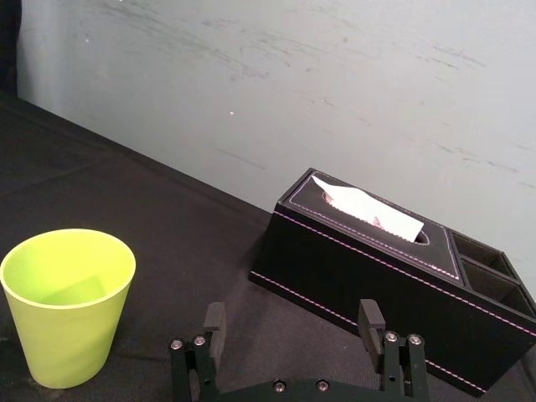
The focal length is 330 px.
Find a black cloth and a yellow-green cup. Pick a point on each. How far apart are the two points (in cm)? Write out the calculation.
Black cloth: pixel (193, 236), depth ≈ 37.5 cm
Yellow-green cup: pixel (65, 278), depth ≈ 20.8 cm
Offset in the image plane ≈ 4.3 cm
Depth offset = 37.5 − 20.8 = 16.7 cm
Straight-line distance = √(offset in the image plane² + depth offset²) = √(4.3² + 16.7²) = 17.2 cm
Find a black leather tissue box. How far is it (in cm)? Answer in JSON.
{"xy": [444, 286], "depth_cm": 27.2}
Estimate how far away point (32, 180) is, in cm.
36.8
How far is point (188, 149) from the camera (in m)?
0.791
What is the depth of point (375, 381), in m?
0.280
